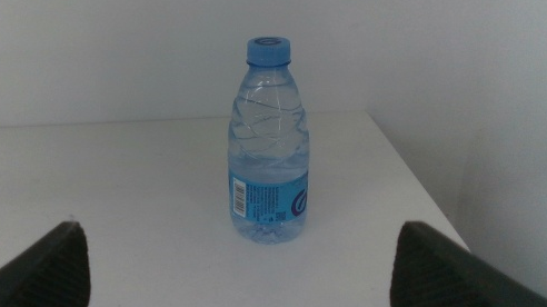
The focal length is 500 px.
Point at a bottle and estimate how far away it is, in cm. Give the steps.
Pixel: (267, 151)
Endpoints: (268, 37), (268, 243)
Span in pixels = 243 - 37 = 206 px
Physical span ≈ 16.9 cm
Depth = focal length · physical span / span in pixels = 500 · 16.9 / 206 = 41.0 cm
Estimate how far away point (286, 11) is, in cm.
59.7
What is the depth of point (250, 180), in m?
0.40
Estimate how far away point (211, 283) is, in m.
0.39
